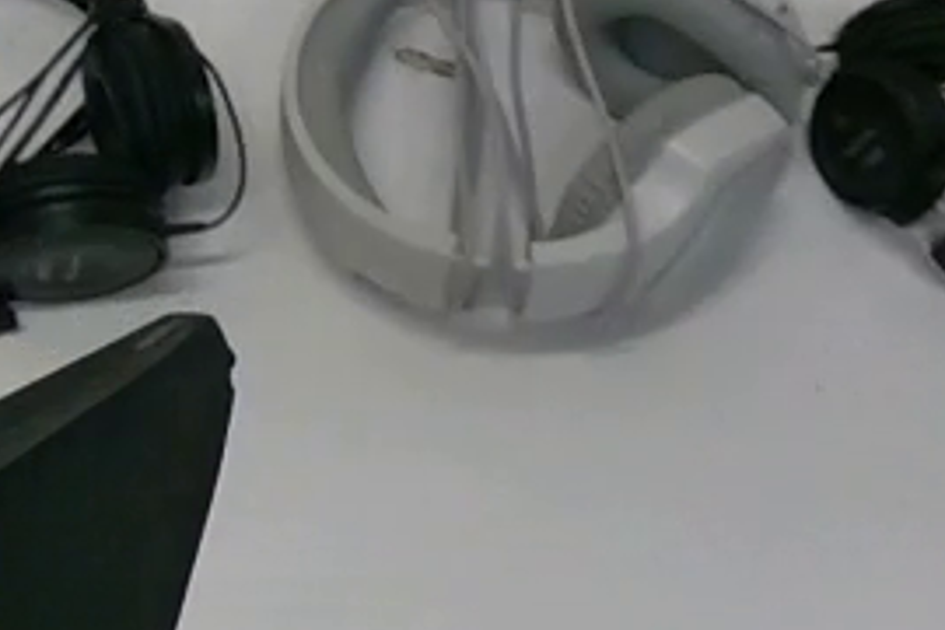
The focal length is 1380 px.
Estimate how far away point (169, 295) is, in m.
0.533
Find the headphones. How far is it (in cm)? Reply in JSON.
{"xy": [922, 54], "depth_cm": 66.5}
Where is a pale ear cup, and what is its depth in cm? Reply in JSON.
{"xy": [596, 194], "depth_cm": 54.9}
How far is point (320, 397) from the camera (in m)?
0.534
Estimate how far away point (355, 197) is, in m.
0.537
